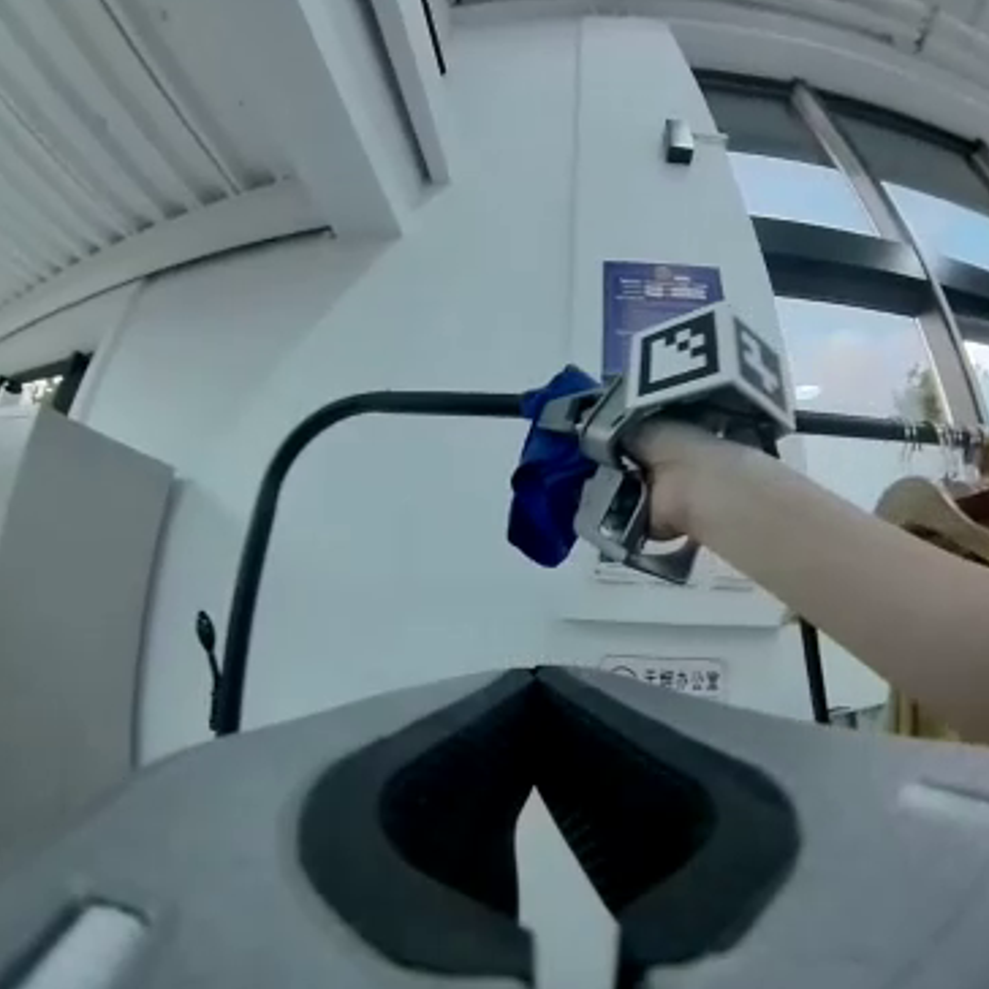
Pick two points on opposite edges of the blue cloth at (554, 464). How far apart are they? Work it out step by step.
Actual size ≈ 18.3 cm
Edges: (541, 563), (567, 369)
Size in pixels = sqrt((567 - 541)^2 + (563 - 369)^2) = 196 px
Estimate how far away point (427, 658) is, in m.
0.748
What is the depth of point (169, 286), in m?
1.235
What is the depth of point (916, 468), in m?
1.000
